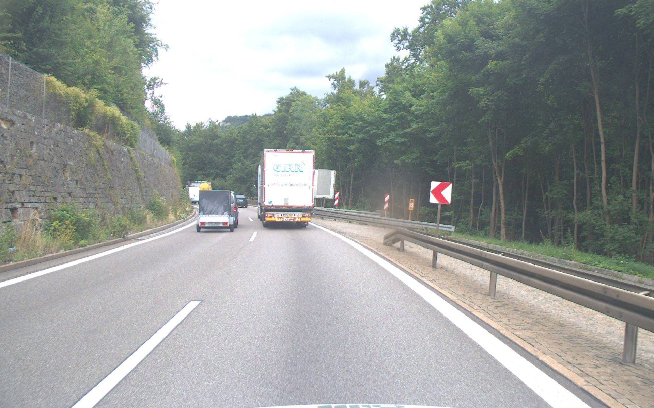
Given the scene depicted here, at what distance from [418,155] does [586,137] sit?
58.6ft

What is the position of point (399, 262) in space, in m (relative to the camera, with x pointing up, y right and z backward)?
(-1.45, 1.64, -13.59)

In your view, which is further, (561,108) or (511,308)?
(561,108)

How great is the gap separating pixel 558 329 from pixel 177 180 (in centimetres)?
4777

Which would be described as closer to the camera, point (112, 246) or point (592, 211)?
point (112, 246)

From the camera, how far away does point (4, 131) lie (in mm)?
14760

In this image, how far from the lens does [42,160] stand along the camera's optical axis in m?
16.6

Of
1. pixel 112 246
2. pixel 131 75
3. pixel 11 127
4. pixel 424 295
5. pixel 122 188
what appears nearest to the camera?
pixel 424 295

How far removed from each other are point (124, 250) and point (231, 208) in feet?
36.1

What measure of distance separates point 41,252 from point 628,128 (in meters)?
21.8

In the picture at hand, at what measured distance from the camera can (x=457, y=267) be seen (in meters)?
14.1

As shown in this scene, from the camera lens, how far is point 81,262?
13130mm

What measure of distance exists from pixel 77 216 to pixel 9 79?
14.1 feet

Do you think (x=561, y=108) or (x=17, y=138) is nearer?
(x=17, y=138)

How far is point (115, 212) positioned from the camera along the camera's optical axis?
888 inches

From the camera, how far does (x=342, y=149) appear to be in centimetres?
5761

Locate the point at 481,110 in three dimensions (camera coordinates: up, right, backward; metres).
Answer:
(5.02, 8.70, -32.12)

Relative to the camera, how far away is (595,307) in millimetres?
5970

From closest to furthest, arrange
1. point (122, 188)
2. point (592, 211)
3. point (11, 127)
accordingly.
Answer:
point (11, 127)
point (592, 211)
point (122, 188)

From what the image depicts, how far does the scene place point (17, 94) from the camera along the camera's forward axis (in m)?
17.1

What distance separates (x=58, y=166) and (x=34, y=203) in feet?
8.50

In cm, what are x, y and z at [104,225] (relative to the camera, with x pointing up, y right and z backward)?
(-90, -843, -2039)

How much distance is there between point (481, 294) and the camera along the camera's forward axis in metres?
9.21
